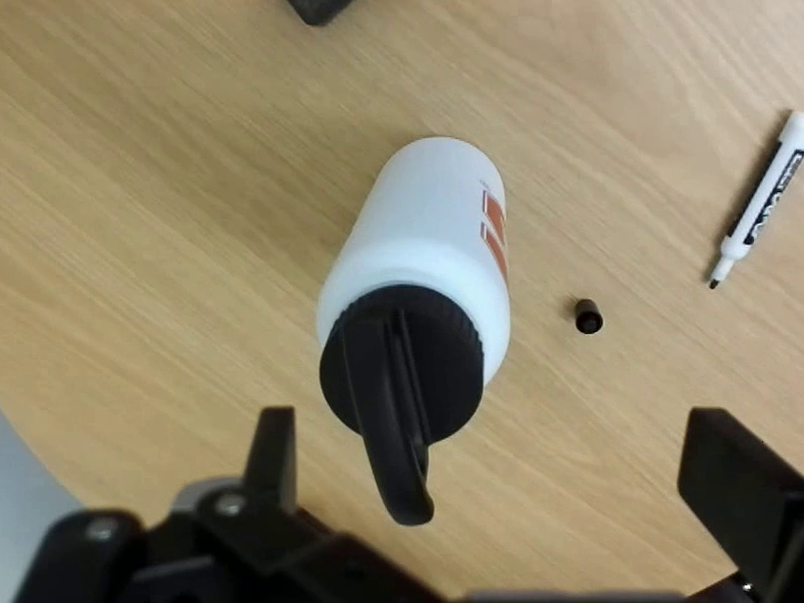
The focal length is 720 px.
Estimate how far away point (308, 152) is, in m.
0.50
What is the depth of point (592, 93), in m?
0.45
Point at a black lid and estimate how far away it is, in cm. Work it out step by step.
Position in the image: (404, 355)
Opposite edges: (320, 366), (461, 425)
Apparent size = √((461 - 320)² + (425 - 366)²) = 153 px
Actual size ≈ 6.3 cm
Distance = focal length · actual size / apparent size = 720 · 6.3 / 153 = 29.6 cm
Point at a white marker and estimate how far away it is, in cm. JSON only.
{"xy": [800, 130], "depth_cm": 42.9}
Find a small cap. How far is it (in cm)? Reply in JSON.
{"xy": [587, 309], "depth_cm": 51.4}
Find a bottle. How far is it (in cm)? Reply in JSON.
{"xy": [412, 316], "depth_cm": 28.1}
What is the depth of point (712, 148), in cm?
45.5
